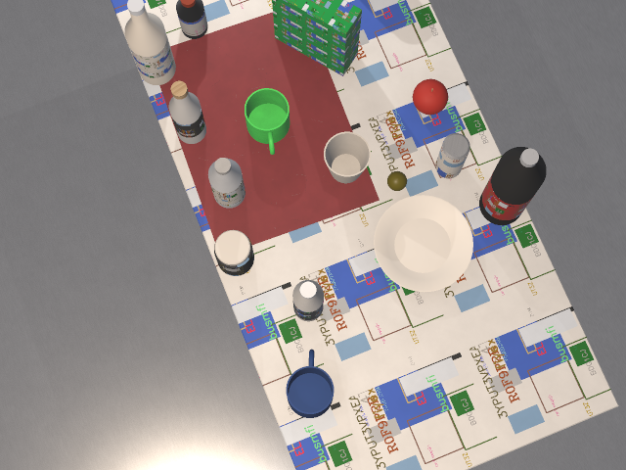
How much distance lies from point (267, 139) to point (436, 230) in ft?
1.258

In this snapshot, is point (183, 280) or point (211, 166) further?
point (183, 280)

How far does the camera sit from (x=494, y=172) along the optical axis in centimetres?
208.6

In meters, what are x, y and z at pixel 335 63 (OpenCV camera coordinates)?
(0.044, -0.347, 2.293)

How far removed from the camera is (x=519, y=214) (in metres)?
2.220

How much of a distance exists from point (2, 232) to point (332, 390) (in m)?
1.315

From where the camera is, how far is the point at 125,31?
2.151 meters

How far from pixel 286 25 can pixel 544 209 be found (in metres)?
1.118

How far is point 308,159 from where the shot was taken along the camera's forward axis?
229.3 cm

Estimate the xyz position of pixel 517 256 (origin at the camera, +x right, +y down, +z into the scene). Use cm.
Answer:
(40.6, 4.2, 224.6)

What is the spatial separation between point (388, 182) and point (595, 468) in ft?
3.678

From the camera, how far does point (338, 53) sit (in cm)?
223.4

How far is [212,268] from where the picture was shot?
303.6 centimetres

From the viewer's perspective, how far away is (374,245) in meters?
2.225

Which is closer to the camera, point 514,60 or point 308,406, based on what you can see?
point 308,406

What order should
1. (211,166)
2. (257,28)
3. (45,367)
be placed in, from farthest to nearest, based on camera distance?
(45,367) > (257,28) > (211,166)

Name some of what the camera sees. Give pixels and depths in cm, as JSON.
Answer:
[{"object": "bottle", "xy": [187, 114], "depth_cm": 215.1}, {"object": "mug", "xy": [267, 117], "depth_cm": 231.0}]

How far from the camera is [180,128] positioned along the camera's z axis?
221.7cm
